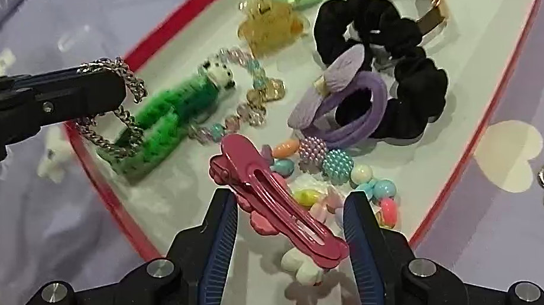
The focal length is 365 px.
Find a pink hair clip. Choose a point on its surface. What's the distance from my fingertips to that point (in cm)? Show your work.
Where the fingertips would meet: at (290, 206), depth ≈ 12.9 cm
Pink hair clip: at (280, 203), depth ≈ 12.1 cm
Ahead = object depth - fingertip depth = 12.1 - 12.9 = -0.8 cm
Right of the fingertips ≈ -0.4 cm
Down from the fingertips ≈ -0.3 cm
Straight-line distance = sqrt(ahead^2 + right^2 + down^2) = sqrt((-0.8)^2 + (-0.4)^2 + (-0.3)^2) = 0.9 cm
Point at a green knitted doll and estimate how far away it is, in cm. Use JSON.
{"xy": [174, 114], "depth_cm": 20.1}
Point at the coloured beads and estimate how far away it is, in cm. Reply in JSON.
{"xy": [339, 167], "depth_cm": 15.6}
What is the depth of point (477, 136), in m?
0.125
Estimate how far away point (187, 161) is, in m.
0.196
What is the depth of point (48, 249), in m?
0.181
